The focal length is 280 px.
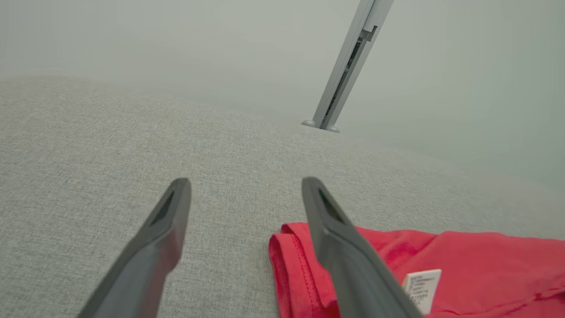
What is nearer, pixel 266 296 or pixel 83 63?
pixel 266 296

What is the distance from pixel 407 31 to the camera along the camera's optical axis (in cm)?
66.6

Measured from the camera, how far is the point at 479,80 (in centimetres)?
74.8

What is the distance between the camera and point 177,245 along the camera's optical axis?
0.083 metres

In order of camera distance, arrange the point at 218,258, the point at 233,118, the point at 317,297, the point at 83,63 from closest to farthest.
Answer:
the point at 317,297 < the point at 218,258 < the point at 233,118 < the point at 83,63

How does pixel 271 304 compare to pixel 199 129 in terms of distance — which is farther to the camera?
pixel 199 129

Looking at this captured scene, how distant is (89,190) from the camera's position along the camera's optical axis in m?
0.206

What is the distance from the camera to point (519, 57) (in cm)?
72.0

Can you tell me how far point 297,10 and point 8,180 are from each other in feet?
1.976

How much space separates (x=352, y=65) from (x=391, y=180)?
1.437 ft

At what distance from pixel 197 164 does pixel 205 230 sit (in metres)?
0.081

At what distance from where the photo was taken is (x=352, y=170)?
13.60 inches

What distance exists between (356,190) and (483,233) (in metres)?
0.117

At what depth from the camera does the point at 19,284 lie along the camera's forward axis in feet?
0.469

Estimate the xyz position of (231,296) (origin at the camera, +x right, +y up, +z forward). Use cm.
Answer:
(-3.2, -8.6, 17.7)

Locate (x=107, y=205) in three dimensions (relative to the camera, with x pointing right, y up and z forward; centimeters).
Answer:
(-13.1, -3.5, 20.1)

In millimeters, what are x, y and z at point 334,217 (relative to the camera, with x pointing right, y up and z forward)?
(15, -18, 89)

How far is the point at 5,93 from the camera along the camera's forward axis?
0.974ft

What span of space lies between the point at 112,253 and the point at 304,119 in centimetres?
65.2

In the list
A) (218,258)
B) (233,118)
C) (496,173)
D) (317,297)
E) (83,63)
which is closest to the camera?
(317,297)

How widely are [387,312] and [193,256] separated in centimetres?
15.5

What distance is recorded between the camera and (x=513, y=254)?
26.7 centimetres

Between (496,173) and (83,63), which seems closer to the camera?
(496,173)
